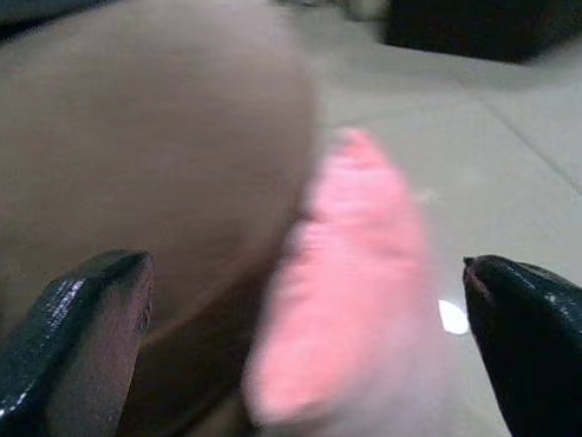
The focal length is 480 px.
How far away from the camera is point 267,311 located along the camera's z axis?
0.38 m

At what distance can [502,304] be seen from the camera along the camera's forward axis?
8.9 centimetres

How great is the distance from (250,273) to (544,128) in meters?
0.87

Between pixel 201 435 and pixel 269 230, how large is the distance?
22.8 cm

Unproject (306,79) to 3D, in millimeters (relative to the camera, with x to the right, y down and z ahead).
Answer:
(16, -150, 528)

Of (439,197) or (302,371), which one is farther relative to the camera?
(439,197)

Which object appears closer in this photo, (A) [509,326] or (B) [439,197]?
(A) [509,326]

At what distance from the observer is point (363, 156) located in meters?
0.44

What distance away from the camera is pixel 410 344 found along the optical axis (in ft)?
1.20

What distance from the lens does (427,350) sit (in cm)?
38.8

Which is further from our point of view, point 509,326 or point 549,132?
point 549,132

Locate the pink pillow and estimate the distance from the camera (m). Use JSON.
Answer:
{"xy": [357, 295], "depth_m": 0.347}

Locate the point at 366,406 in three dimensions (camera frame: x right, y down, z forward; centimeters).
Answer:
(5.0, 12.5, 32.0)

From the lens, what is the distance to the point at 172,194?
0.37 metres

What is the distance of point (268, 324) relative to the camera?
339 mm

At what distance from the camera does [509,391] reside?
0.285 feet

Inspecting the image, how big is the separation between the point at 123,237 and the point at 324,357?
0.16m

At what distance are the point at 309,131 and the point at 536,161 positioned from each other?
2.127 feet
